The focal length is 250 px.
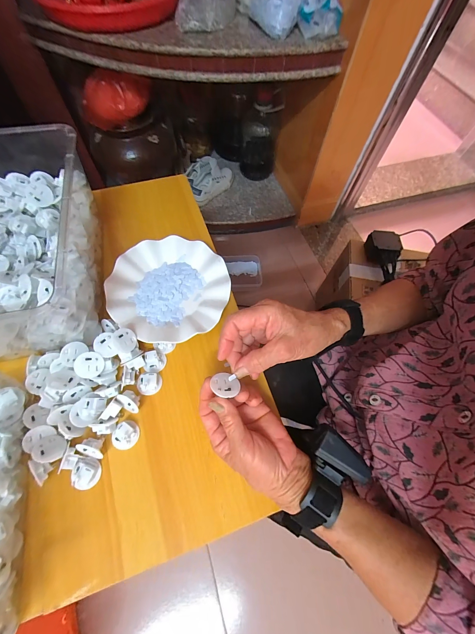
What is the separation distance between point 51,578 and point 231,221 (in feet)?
3.54

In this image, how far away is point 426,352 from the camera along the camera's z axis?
0.29 metres

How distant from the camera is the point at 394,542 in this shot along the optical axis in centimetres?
24.4

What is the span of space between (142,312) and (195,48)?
678mm

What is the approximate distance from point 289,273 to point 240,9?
2.488 ft

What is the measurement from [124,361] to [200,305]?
135 millimetres

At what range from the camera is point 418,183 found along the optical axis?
124.7 cm

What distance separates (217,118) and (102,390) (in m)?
1.20

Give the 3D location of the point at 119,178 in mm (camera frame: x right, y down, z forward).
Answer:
(-451, -524, 969)

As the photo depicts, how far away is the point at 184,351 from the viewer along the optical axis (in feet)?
1.21

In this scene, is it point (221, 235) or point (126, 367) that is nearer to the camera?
point (126, 367)

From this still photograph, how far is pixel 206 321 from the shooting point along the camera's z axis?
37.6 cm

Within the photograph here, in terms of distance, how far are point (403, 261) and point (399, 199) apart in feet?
2.31

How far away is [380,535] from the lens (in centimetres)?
24.8

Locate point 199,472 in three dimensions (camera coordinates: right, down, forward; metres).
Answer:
(-0.048, 0.193, 0.316)

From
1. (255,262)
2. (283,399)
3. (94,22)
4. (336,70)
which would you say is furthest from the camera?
(255,262)

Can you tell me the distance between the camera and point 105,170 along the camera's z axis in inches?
37.04

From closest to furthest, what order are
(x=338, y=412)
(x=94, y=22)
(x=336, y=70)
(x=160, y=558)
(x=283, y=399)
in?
(x=160, y=558), (x=338, y=412), (x=283, y=399), (x=94, y=22), (x=336, y=70)

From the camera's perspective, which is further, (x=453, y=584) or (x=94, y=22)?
(x=94, y=22)

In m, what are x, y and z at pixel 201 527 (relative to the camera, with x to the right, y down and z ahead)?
(-0.041, 0.244, 0.293)

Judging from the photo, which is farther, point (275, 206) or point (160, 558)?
point (275, 206)

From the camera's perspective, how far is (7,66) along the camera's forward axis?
2.376 feet

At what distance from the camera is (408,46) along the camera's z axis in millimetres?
686
